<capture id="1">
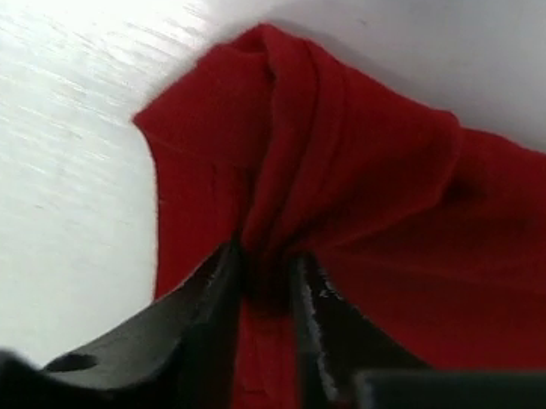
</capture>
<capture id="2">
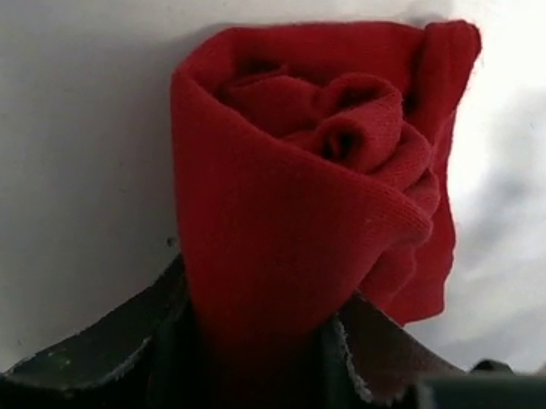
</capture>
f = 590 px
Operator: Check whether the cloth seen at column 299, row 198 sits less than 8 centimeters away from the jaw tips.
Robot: yes
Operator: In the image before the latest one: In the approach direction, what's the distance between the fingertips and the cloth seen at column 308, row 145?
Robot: 1.1 centimeters
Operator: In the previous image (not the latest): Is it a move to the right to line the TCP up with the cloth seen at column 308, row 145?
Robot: yes
